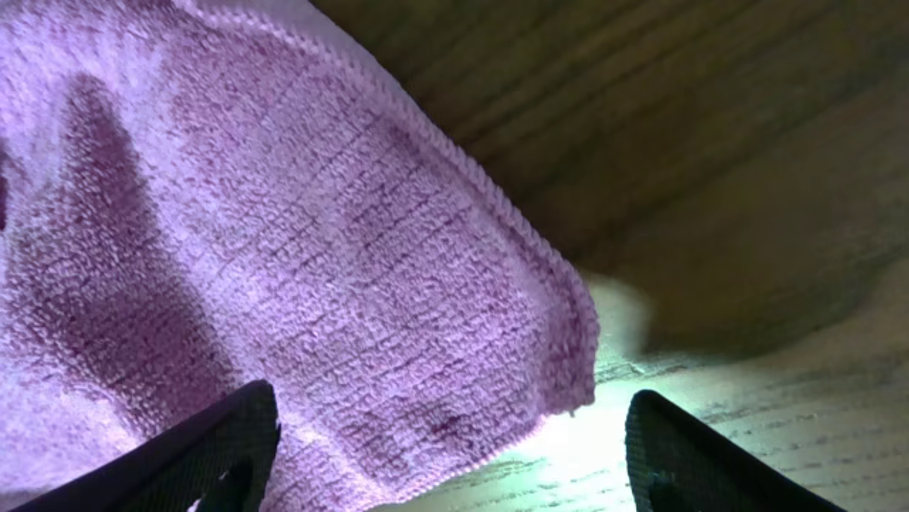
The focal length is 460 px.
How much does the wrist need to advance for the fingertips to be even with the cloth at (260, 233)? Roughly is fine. Estimated 2 in.
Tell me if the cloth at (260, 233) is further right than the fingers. no
